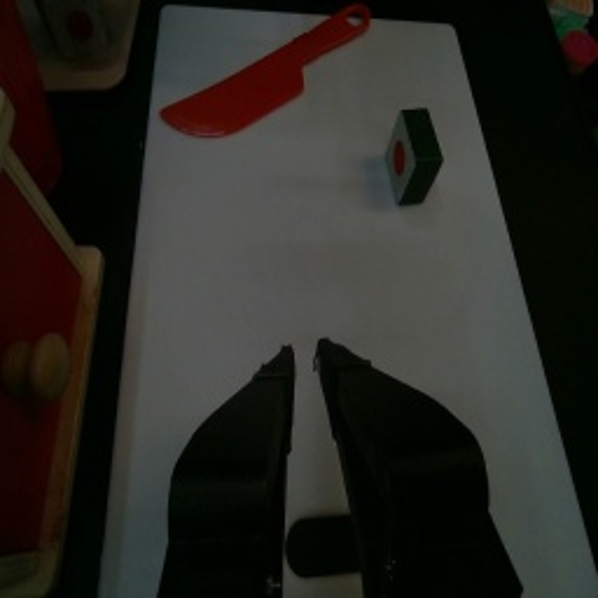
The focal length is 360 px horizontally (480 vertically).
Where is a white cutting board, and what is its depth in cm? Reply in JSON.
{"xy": [269, 234], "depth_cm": 22.5}
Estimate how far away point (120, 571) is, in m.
0.163
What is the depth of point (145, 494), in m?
0.174
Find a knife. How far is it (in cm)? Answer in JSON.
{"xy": [260, 87], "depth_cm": 25.7}
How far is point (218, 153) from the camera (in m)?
0.241
